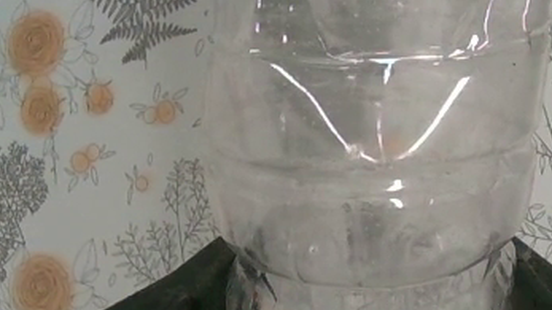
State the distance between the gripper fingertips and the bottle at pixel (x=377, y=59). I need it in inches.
2.8in.

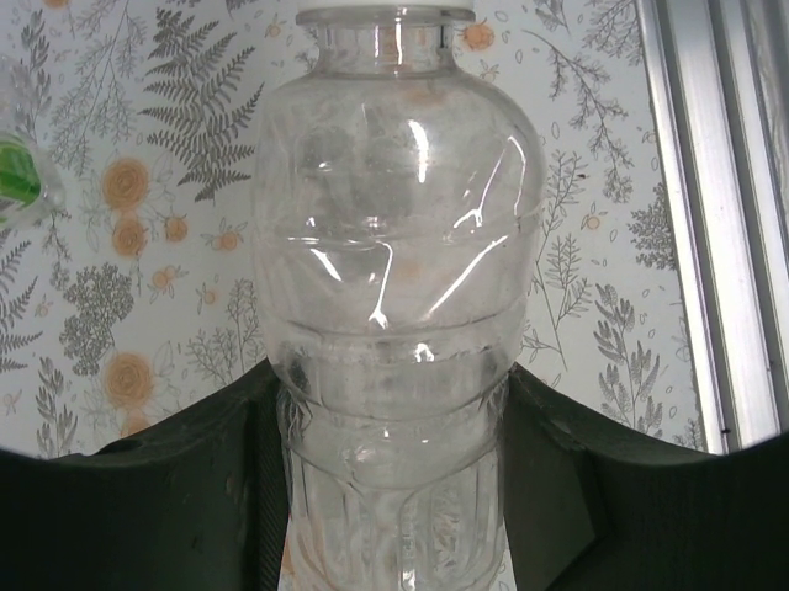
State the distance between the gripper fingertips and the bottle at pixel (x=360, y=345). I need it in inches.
2.5in.

